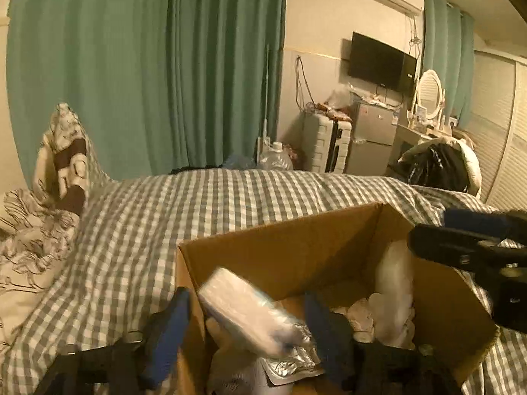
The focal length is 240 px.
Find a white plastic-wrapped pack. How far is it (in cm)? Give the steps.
Location: (248, 314)
Edge pixels: (237, 338), (269, 297)
Apparent size = √((269 - 237)² + (338 - 297)²) = 52 px
Physical size ≈ 2.4 cm
Depth = focal length · physical size / apparent size = 240 · 2.4 / 52 = 11.1 cm
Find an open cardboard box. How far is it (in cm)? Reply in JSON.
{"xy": [295, 245], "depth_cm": 21.8}
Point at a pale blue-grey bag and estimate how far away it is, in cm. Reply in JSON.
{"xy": [248, 394], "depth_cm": 12.9}
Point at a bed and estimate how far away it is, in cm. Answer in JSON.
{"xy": [218, 208], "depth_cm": 37.1}
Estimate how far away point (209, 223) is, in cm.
34.4
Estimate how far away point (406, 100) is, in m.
1.604
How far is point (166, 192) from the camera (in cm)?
42.4
